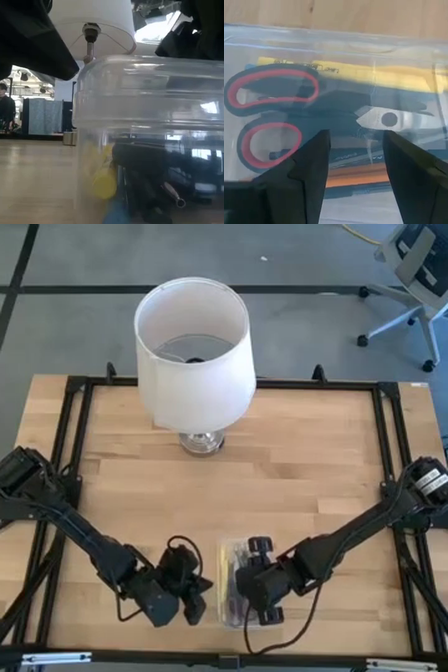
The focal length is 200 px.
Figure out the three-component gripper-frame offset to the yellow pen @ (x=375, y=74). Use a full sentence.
The fingertips will meet the yellow pen @ (x=375, y=74) after a gripper-frame move of 16 mm to the right, 31 mm up and 44 mm forward.

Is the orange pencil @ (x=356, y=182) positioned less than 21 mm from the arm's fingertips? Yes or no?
no

